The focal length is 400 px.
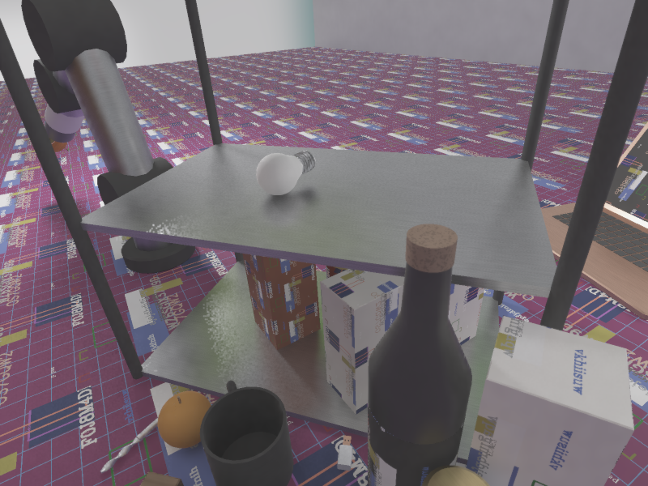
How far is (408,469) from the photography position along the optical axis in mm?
305

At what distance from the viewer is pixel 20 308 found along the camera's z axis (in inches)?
27.41

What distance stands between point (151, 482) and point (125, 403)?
0.147 m

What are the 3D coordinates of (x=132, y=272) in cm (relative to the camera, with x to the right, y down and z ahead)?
(-37.2, 5.7, 77.5)

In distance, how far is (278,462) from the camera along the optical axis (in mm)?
383

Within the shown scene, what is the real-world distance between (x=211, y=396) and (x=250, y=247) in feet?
0.838

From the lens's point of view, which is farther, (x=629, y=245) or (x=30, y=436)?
(x=629, y=245)

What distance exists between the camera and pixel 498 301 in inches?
24.89

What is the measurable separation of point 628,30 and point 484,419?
24.3 centimetres

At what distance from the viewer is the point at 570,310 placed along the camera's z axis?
617 mm

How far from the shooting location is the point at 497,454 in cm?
27.9

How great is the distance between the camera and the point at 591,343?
0.896 ft

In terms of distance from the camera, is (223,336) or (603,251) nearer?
(223,336)

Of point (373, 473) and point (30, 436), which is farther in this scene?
point (30, 436)

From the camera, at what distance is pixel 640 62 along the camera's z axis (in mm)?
205

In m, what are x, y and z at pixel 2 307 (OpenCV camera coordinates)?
(-0.564, 0.113, 0.701)

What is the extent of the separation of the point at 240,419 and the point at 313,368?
0.398ft
